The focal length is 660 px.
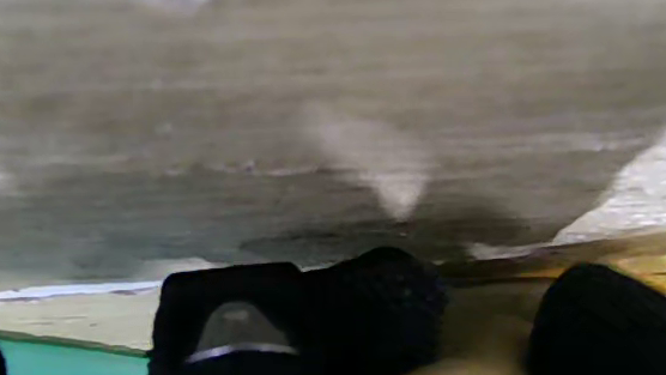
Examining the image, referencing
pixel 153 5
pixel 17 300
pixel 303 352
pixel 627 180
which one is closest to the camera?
pixel 153 5

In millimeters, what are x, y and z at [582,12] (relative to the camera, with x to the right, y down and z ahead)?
(16, -12, 50)

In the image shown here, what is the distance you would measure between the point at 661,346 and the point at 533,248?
0.032 meters

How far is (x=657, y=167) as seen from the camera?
0.267ft

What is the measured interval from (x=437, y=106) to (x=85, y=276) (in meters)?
0.067

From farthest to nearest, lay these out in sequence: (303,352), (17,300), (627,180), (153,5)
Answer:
1. (17,300)
2. (627,180)
3. (303,352)
4. (153,5)

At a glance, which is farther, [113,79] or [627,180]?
[627,180]

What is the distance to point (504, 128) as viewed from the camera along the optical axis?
6.6 cm

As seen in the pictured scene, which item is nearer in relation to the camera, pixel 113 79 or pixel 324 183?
pixel 113 79

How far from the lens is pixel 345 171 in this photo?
0.072 metres

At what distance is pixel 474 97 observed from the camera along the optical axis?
60mm

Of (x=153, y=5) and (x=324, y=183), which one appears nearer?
(x=153, y=5)

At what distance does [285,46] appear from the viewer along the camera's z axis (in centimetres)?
4.8

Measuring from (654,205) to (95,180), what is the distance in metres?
0.072

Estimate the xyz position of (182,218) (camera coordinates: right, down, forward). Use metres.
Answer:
(-0.018, 0.004, 0.078)

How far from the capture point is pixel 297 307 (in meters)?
0.067

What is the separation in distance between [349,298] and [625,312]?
1.32 inches

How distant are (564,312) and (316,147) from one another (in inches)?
1.60

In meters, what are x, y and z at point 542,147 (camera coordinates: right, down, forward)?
(0.020, -0.004, 0.072)

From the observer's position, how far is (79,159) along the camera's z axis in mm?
60

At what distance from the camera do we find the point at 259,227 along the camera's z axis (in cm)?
8.4

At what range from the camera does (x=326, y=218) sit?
0.270 ft

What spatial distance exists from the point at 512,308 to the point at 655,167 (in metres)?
0.035
